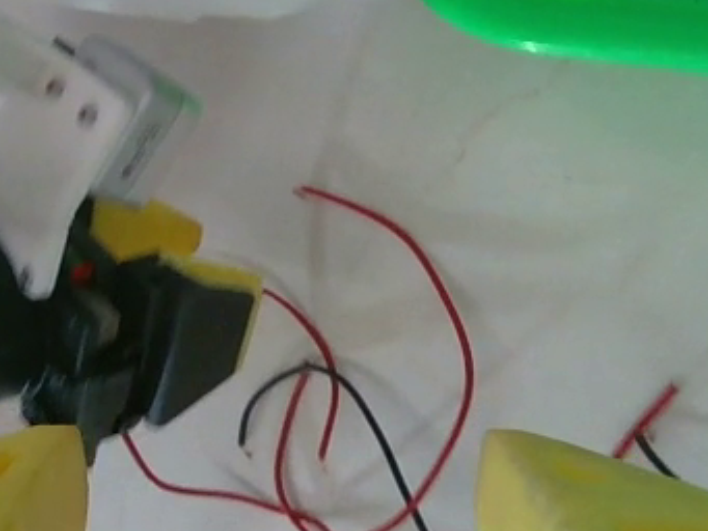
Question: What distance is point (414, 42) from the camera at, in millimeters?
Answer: 349 millimeters.

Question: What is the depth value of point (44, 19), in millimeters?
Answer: 464 millimeters.

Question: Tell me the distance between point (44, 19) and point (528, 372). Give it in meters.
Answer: 0.344 meters.

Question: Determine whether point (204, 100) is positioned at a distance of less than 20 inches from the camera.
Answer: Yes.

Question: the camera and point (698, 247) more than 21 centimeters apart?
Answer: Yes.

